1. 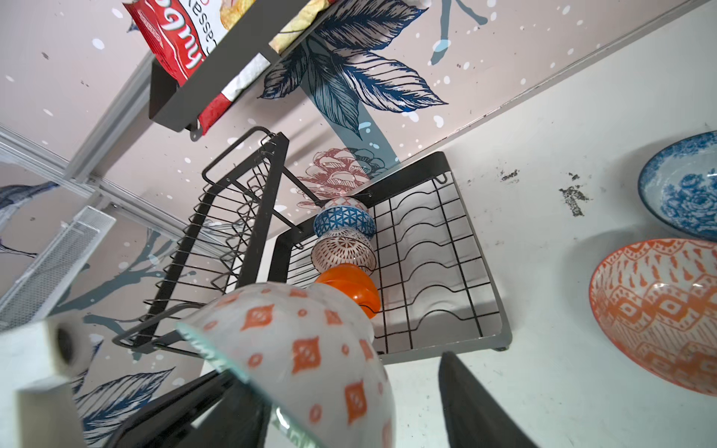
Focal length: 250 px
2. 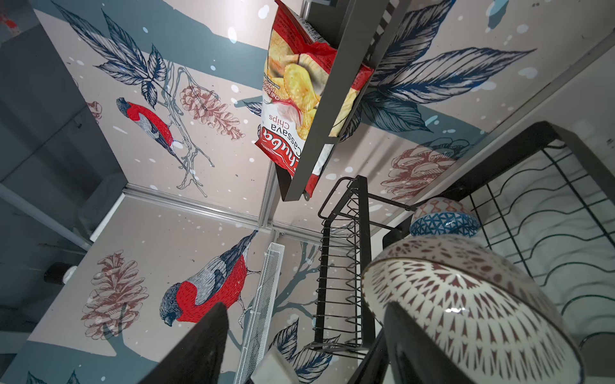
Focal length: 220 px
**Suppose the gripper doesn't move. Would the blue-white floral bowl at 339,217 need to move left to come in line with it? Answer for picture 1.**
no

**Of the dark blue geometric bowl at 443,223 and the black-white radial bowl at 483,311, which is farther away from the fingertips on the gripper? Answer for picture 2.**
the dark blue geometric bowl

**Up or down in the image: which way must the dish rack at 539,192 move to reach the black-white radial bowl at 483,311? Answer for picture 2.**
down

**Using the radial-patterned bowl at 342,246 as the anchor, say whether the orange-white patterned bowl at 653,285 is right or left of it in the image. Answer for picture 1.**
right

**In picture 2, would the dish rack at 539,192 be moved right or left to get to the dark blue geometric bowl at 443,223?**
left

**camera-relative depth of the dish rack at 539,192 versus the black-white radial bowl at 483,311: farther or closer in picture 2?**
farther

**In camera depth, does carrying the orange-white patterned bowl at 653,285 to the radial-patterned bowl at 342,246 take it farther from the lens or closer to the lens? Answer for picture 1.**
farther

